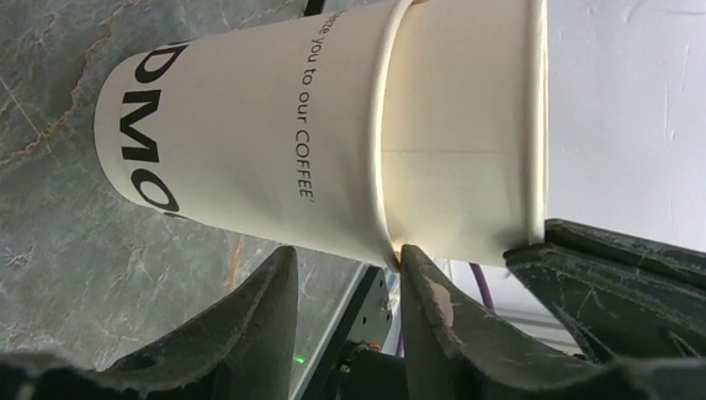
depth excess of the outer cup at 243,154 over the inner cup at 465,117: 3 centimeters.
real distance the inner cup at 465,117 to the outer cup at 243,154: 6 centimeters.
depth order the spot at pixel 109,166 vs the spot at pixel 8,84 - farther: The spot at pixel 109,166.
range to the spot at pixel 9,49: 15 centimeters.
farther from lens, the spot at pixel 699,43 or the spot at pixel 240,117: The spot at pixel 699,43.
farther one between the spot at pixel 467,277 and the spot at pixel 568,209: The spot at pixel 467,277.
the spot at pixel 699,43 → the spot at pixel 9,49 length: 49 centimeters.
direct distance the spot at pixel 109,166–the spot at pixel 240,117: 6 centimeters.
